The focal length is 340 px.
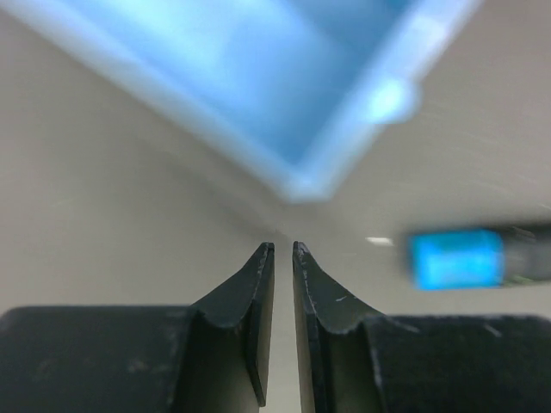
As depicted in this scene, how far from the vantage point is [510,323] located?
33mm

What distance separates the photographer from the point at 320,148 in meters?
0.15

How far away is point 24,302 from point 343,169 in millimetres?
186

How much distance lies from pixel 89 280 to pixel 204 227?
6.8 cm

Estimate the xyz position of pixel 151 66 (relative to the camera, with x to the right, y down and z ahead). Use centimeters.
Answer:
(-5.8, -6.3, 15.0)

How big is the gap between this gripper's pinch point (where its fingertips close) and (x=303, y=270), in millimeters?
42

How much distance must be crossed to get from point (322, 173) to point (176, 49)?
85 millimetres

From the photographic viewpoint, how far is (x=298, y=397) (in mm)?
184

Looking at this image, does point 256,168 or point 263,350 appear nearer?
point 263,350

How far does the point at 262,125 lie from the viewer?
15.2 cm

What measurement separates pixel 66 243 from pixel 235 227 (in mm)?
88

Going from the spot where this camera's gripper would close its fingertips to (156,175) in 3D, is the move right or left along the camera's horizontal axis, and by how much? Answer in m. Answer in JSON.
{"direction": "left", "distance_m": 0.060}

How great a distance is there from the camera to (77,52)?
0.15 metres

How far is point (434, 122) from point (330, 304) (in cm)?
10.7

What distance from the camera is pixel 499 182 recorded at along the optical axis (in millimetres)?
153

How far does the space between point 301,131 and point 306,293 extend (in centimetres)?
8.4

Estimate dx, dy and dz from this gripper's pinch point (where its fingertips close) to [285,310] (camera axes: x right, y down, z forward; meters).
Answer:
(0.002, 0.034, 0.024)

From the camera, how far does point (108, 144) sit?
16.0cm

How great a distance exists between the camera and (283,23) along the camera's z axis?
141 mm

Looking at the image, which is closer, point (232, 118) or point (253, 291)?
point (253, 291)

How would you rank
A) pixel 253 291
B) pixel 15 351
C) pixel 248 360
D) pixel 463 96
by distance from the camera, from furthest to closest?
1. pixel 463 96
2. pixel 253 291
3. pixel 248 360
4. pixel 15 351

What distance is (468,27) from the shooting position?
0.14 metres

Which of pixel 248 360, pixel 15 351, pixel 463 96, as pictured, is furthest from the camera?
pixel 463 96

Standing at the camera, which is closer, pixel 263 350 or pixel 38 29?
pixel 263 350

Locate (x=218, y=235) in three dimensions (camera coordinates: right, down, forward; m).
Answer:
(-0.030, 0.014, 0.166)

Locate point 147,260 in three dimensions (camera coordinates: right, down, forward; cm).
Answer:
(-6.7, 2.7, 16.9)

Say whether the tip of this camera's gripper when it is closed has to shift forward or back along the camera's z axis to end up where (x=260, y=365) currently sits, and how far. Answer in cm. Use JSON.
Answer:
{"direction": "back", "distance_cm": 6.1}
